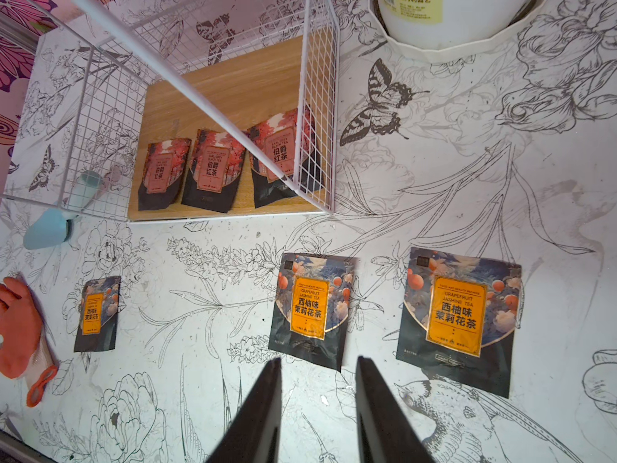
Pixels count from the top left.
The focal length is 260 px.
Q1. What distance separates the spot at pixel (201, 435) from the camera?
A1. Around 0.28 m.

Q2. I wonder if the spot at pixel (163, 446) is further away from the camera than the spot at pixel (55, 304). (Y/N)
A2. N.

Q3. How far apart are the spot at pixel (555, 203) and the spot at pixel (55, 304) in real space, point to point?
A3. Around 0.64 m.

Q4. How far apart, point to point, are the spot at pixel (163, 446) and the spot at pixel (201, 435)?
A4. Around 0.06 m.

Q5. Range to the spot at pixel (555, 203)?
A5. Around 0.19 m.

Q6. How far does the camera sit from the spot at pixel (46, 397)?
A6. Around 0.40 m.

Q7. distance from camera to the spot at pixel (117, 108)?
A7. Around 0.44 m.

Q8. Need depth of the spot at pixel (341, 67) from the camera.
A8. Around 0.28 m.

